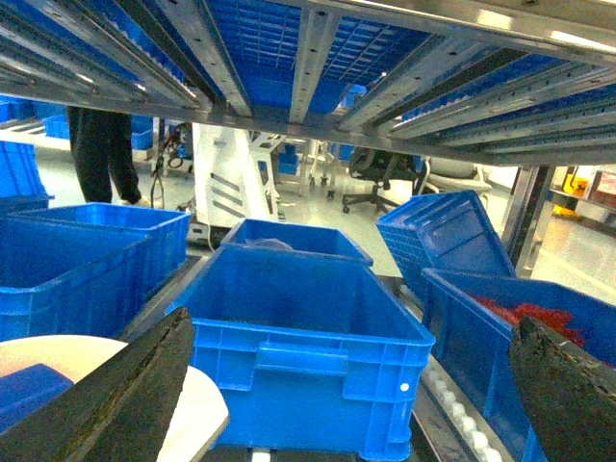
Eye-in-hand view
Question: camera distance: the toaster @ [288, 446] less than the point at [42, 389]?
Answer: can't see any toaster

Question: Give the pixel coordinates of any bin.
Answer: [299, 355]

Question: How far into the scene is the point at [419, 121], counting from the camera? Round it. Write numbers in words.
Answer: ninety-nine centimetres

